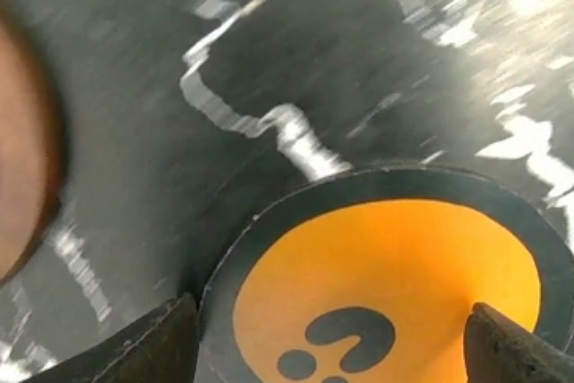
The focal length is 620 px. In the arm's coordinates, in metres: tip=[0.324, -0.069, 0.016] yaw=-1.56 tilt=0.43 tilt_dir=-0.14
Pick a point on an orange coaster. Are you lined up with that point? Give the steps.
Orange coaster: pixel (339, 303)
Where the gripper would land: (328, 312)
Offset right in the picture ≈ 0.003 m
Offset up in the picture ≈ 0.003 m
Picture right, in the arm's axes = (cos(yaw), sin(yaw)) = (cos(-1.56), sin(-1.56)) = (0.011, -1.000)
Picture up, in the arm's axes = (-sin(yaw), cos(yaw)) = (1.000, 0.011)
Move = offset right × picture right + offset up × picture up = 0.003 × (0.011, -1.000) + 0.003 × (1.000, 0.011) = (0.003, -0.003) m
Goal = tip + move = (0.324, -0.069) + (0.003, -0.003) = (0.327, -0.072) m
Length of the move = √(0.003² + (-0.003)²) = 0.004 m
Lined up (within 0.02 m)? 0.004 < 0.02, so yes
